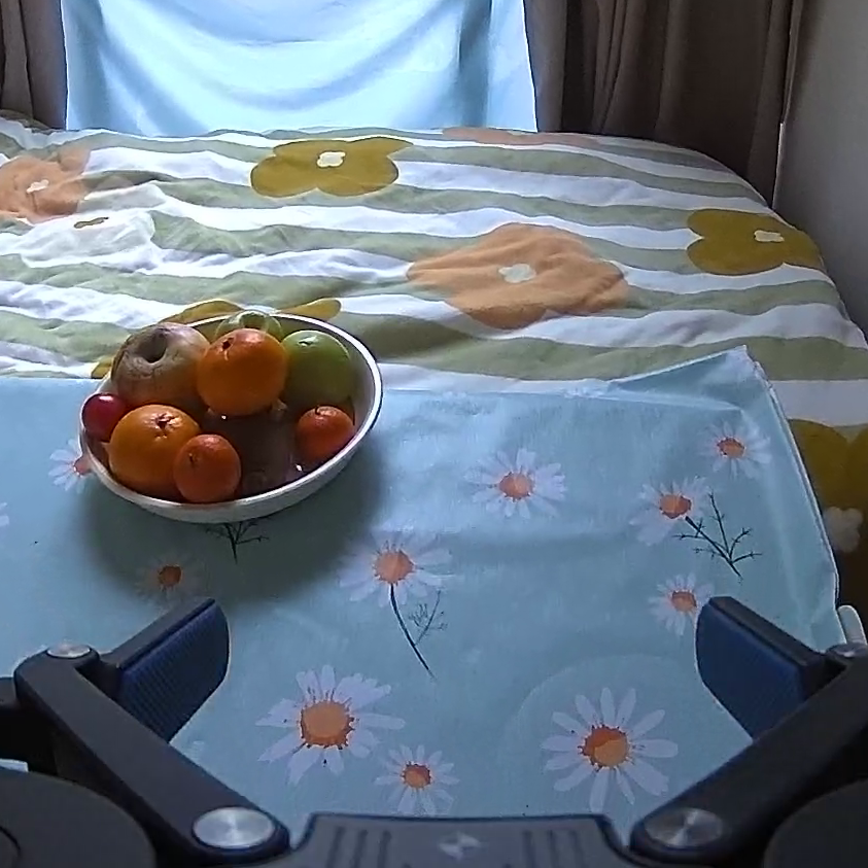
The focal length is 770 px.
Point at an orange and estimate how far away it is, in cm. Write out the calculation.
Location: (243, 365)
Edges: (241, 328), (241, 415)
Size in pixels = 415 - 328 = 87 px
Actual size ≈ 5.2 cm
Depth = focal length × actual size / size in pixels = 770 × 5.2 / 87 = 46.0 cm
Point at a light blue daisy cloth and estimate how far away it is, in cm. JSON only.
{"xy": [466, 629], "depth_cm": 38.9}
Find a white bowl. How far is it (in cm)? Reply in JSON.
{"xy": [370, 388], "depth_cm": 49.1}
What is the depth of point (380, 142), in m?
1.310
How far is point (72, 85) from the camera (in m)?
1.585
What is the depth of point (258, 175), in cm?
123.5
